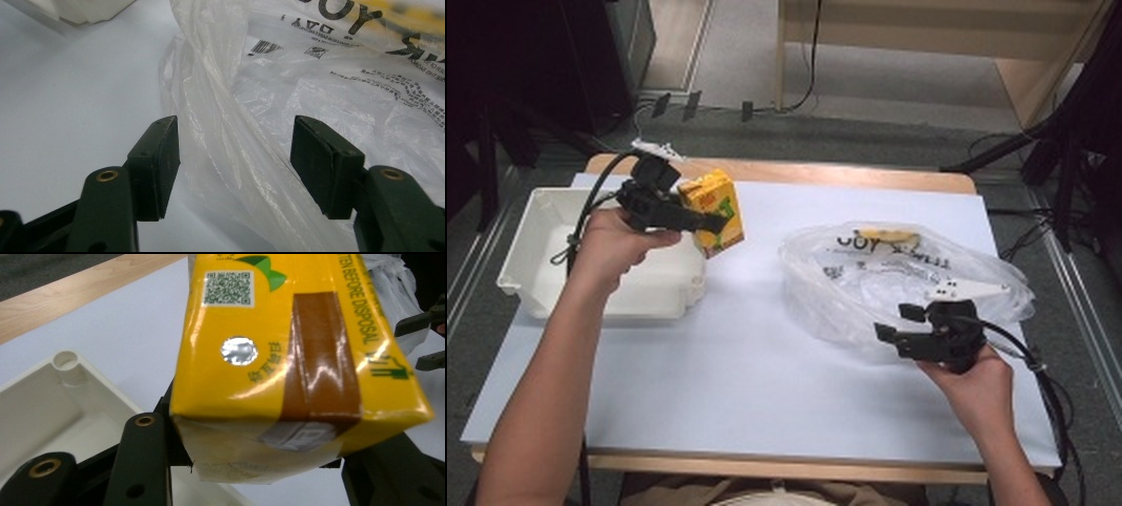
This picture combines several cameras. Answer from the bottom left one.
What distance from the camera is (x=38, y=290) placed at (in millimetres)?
306

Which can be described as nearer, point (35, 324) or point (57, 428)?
point (57, 428)

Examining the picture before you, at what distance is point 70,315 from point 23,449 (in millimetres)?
162

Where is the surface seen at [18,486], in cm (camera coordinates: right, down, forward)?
(-4.7, 2.4, 5.2)

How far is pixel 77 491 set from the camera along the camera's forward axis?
0.202ft

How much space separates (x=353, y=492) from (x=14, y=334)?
0.359 metres

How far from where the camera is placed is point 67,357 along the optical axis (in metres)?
0.175

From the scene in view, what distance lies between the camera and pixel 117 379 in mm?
254

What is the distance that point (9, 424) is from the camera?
0.552ft

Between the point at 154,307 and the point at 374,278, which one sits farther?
the point at 374,278

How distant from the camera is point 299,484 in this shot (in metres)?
0.250

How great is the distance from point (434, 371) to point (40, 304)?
0.626 m

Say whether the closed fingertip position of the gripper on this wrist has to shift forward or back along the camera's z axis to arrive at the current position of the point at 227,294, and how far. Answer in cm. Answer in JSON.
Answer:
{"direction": "back", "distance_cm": 5.5}

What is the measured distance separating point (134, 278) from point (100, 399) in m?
0.230

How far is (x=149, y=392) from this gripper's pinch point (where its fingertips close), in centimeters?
17.2

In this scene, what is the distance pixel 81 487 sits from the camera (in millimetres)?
64

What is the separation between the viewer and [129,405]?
0.160m

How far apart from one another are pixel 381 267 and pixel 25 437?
672 mm

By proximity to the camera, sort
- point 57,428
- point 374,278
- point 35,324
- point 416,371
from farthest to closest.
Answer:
point 374,278
point 416,371
point 35,324
point 57,428

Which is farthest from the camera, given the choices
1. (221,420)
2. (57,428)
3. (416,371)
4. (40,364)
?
(416,371)

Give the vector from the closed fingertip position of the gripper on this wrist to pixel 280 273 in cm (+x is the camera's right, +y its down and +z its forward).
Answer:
(0.5, -3.0, -5.2)

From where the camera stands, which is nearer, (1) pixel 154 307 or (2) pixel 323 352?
(2) pixel 323 352

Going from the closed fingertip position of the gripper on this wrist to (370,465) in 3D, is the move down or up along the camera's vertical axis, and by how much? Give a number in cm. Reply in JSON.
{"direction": "down", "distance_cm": 2.1}

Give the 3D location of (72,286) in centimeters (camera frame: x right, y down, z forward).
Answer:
(-21.2, -13.2, 32.1)

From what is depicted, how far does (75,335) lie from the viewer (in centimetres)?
26.6

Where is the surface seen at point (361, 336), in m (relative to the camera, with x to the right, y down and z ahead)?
(0.032, -0.010, 0.052)

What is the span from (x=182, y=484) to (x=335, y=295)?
0.215 m
